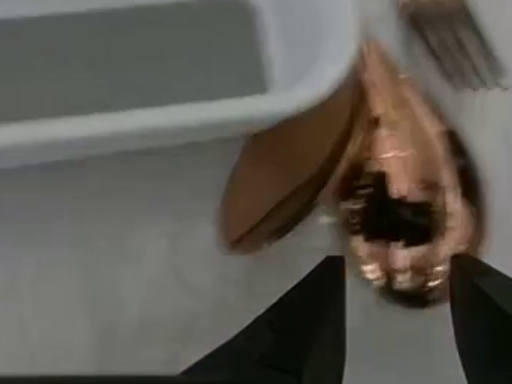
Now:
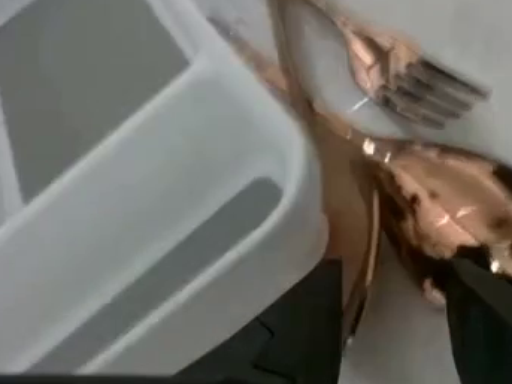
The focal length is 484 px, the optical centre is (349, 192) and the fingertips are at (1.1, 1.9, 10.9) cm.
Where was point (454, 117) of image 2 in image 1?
[460, 81]
